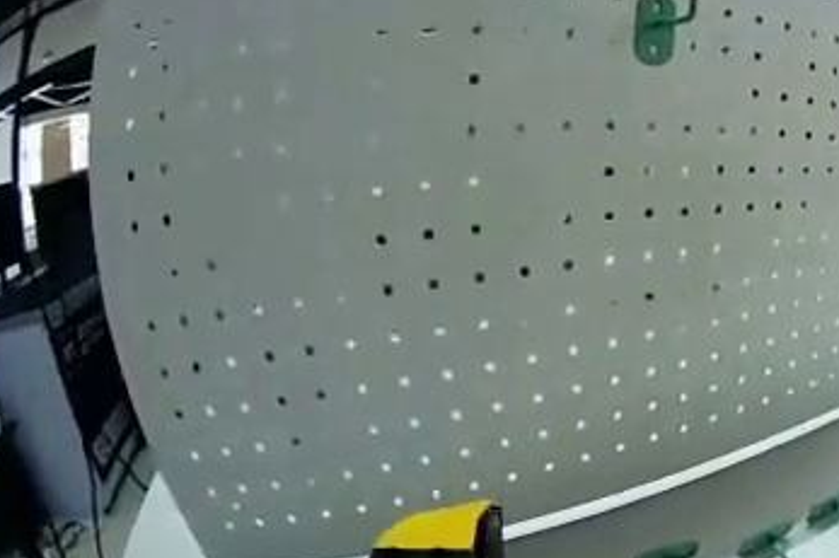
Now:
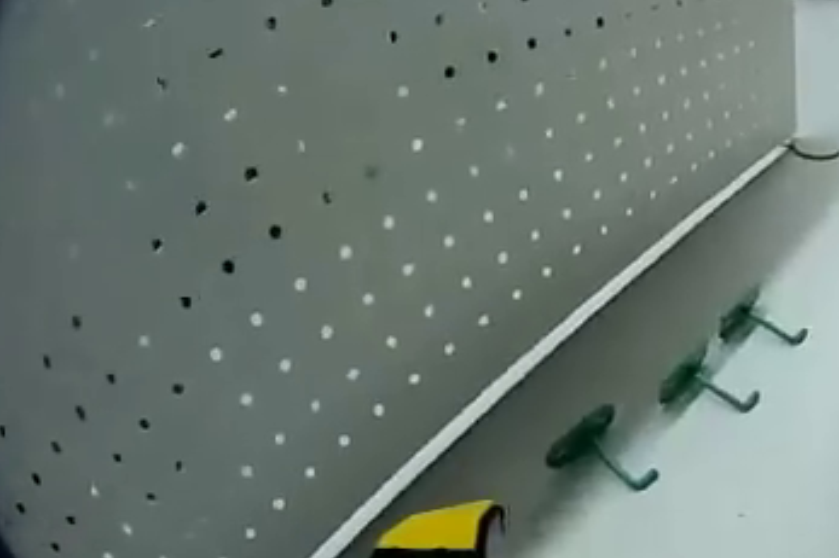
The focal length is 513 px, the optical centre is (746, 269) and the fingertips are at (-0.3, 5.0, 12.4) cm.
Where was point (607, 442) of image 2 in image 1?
out of view
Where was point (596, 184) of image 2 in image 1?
[743, 340]
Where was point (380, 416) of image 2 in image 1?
[510, 480]
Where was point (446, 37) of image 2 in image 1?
[642, 188]
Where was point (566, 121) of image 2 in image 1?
[733, 281]
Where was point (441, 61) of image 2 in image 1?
[634, 206]
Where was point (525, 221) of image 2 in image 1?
[646, 357]
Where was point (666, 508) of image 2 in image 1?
out of view
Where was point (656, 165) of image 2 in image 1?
[801, 340]
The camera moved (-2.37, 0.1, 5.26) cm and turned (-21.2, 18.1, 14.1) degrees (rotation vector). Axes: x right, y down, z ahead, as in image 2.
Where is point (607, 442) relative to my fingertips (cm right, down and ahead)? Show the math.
Match in image 1: out of view, so can't triangulate
Depth by eye ≈ 24.8 cm
Right of the camera ≈ -7.2 cm
Down from the camera ≈ 9.0 cm
Offset = (right, down, depth) - fingertips = (-7.2, 9.0, 24.8) - (-0.3, 5.0, 12.4) = (-6.9, 4.0, 12.4) cm
Between the fingers? no
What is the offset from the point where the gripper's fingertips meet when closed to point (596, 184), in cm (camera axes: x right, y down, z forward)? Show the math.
Match in image 1: (743, 340)
Lens distortion: too large to triangulate
Depth by eye ≈ 30.5 cm
Right of the camera ≈ -9.3 cm
Down from the camera ≈ -5.2 cm
Offset = (right, down, depth) - fingertips = (-9.3, -5.2, 30.5) - (-0.3, 5.0, 12.4) = (-9.0, -10.2, 18.1) cm
Between the fingers? no
